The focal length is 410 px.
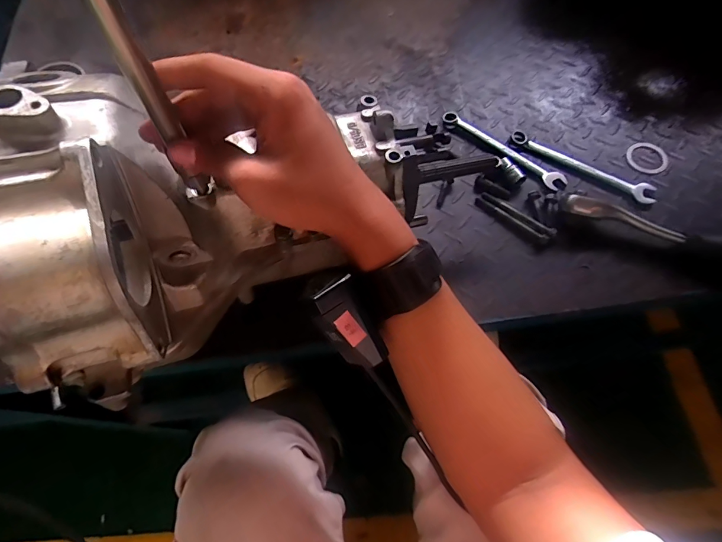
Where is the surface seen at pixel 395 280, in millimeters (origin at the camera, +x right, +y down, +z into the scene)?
(23, 6, 275)

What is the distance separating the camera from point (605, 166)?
542 millimetres

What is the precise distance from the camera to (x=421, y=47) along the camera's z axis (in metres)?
0.639

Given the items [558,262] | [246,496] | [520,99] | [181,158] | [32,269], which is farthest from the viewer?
[520,99]

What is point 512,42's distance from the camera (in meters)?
0.640

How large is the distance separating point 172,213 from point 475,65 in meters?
0.524

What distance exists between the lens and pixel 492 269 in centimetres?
48.7

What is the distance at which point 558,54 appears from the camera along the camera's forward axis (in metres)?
0.632

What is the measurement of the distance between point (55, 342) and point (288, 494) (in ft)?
0.779

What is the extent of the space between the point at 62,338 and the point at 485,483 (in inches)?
11.77

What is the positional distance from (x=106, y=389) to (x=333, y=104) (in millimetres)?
480

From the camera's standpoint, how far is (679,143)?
0.545 m

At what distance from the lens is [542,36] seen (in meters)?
0.637

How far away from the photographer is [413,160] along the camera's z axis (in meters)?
0.380

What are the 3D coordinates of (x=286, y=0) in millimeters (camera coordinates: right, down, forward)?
(-124, -448, 686)

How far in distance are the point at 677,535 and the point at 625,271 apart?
2.491 feet

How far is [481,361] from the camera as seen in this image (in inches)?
11.29

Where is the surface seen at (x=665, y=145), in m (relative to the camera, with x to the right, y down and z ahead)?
(0.403, -0.166, 0.546)

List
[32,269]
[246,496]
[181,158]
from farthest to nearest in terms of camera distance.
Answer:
[246,496], [181,158], [32,269]

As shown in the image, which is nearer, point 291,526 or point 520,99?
point 291,526

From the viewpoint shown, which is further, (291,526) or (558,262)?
(558,262)

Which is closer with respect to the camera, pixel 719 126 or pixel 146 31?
pixel 719 126

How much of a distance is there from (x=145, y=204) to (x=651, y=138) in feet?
2.017
